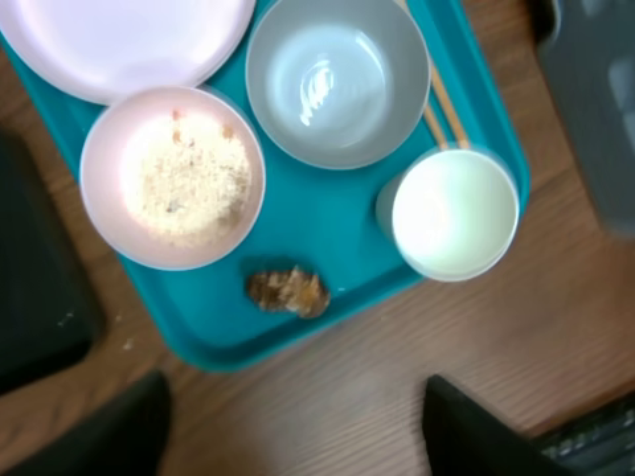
Is the small white cup narrower than 5 centimetres or not?
Answer:
nope
which way does the small white cup need to move to get to the round white plate located at x=106, y=48? left or right?
Answer:
left
To get the round white plate located at x=106, y=48 to the small white cup, which way does it have to go in the frame: down or up?
Answer:
down
